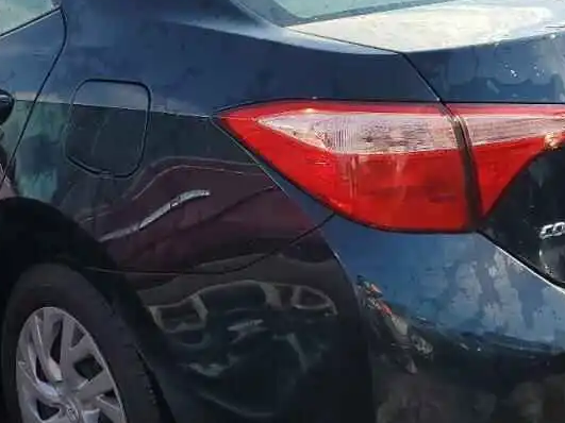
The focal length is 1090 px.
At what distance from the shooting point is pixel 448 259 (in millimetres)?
1921

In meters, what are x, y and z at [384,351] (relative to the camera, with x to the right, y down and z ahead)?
(0.18, 0.25, 1.92)

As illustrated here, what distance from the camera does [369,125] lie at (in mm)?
1928

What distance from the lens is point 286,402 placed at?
2.05m

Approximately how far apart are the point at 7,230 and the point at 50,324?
0.83ft

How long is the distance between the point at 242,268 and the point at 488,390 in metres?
0.50

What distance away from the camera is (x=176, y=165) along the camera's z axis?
2.14 meters

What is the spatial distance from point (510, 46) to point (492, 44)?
0.03 metres

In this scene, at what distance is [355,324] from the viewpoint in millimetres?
1933

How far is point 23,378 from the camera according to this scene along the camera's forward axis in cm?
272

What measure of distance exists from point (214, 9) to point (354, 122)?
1.58ft

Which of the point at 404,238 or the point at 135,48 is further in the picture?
the point at 135,48

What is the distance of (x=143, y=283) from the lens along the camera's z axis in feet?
7.31

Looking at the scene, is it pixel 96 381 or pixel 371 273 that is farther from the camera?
pixel 96 381

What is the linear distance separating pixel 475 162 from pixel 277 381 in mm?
550

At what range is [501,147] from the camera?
6.37 feet

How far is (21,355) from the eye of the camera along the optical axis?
2.70 meters

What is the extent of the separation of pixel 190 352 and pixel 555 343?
2.30 ft

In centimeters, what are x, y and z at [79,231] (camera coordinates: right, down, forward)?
(-44, 4, 236)

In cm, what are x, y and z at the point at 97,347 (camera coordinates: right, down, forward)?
(-41, 30, 239)
